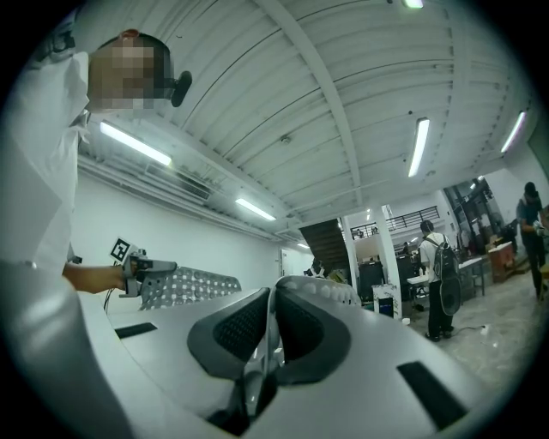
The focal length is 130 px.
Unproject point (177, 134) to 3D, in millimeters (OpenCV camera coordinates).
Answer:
(-1246, -1128, 1240)

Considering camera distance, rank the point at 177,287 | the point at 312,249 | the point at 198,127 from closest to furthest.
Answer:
the point at 177,287 < the point at 198,127 < the point at 312,249

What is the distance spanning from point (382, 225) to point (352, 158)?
2.006 m

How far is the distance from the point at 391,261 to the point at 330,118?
2.992m

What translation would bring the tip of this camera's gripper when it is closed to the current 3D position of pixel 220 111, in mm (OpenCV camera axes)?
(-648, -1362, 1089)

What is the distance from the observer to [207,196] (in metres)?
2.419

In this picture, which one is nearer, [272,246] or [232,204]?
[232,204]

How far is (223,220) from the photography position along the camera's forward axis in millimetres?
3090

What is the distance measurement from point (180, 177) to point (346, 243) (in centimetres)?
424.6

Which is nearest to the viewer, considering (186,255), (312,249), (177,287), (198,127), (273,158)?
(177,287)

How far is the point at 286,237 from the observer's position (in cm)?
480.3

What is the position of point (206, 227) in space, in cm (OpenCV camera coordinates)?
(-173.0, 14.0, 303.0)

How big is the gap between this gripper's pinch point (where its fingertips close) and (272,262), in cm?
499.7

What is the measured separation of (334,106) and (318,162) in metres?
1.024

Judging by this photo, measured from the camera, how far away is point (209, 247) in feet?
9.822

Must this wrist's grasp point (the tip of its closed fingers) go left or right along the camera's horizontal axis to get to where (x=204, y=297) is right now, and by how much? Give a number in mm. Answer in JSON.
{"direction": "left", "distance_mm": 216}

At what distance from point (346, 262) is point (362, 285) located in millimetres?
1145

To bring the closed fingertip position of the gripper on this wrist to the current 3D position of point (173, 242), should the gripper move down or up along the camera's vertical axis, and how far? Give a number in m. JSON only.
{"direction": "down", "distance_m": 0.370}

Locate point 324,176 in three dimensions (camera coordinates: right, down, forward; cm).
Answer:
(94.7, -88.1, 232.4)

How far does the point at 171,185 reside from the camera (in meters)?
1.941

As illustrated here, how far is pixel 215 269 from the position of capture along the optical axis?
2974 millimetres

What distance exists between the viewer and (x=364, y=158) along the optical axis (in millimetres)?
1855

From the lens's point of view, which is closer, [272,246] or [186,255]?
[186,255]

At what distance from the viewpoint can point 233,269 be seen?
341.8 cm

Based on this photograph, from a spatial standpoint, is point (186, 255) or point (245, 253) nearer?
point (186, 255)

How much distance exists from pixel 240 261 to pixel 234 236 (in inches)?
29.87

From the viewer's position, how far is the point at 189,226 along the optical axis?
2.667m
